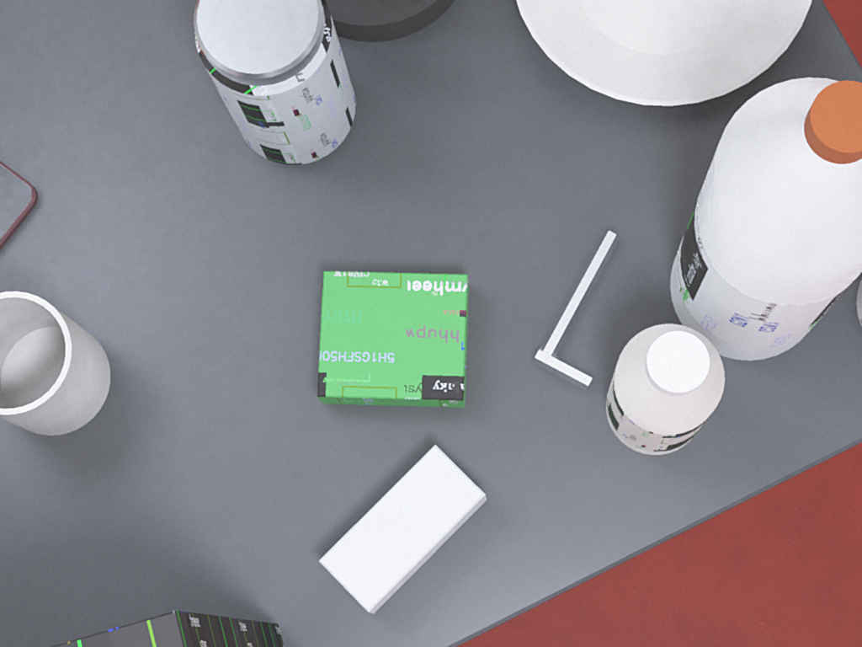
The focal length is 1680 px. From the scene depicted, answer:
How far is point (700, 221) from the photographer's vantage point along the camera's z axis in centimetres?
81.1

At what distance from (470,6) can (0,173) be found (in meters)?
0.298

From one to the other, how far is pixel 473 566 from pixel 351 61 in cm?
30.9

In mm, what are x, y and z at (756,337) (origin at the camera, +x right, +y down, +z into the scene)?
(173, 7, 896)

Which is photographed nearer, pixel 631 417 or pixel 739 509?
pixel 631 417

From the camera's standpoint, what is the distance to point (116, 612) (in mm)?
956

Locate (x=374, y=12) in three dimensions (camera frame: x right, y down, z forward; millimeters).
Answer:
(-33, -181, 981)

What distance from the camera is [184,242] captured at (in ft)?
3.269

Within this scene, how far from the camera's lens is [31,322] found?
0.968 meters

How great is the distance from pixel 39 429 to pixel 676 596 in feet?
3.379

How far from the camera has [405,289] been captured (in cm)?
95.4

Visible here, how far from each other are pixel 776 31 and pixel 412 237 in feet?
0.799

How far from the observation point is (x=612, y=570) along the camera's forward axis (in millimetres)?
1836

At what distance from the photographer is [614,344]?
97.1cm

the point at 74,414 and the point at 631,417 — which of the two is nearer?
the point at 631,417

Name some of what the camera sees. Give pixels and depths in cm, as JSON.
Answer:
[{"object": "bottle", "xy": [664, 388], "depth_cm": 81.3}, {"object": "block", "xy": [403, 530], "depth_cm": 92.2}]

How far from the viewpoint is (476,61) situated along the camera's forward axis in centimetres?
100.8
